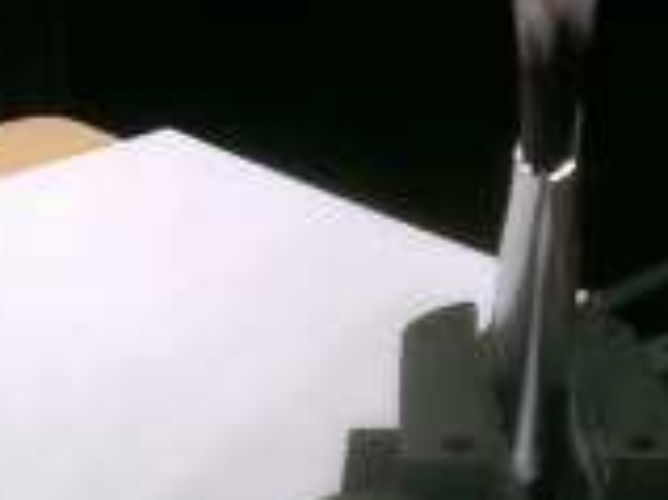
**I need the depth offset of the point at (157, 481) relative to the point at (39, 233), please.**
Roughly -0.146 m.

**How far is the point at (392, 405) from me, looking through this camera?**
Roughly 0.380 m.

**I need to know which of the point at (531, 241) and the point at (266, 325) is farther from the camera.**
The point at (266, 325).

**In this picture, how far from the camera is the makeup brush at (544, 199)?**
Roughly 0.081 m.

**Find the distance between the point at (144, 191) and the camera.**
Roughly 0.526 m.

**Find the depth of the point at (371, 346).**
Roughly 0.419 m.

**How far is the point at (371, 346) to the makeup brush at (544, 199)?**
Roughly 0.341 m.

